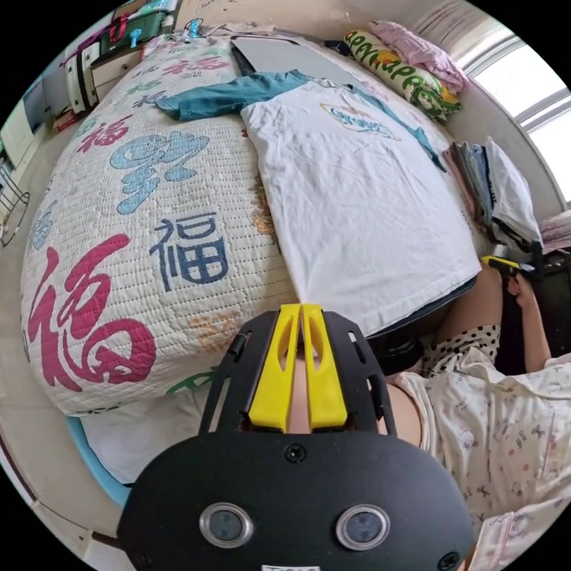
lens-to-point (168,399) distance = 84.2 cm.
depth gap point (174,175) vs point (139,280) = 11.9 cm.
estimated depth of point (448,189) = 106.3 cm.
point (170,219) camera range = 48.5 cm.
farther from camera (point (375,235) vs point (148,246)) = Point (375,235).
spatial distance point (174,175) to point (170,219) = 18.9 cm.
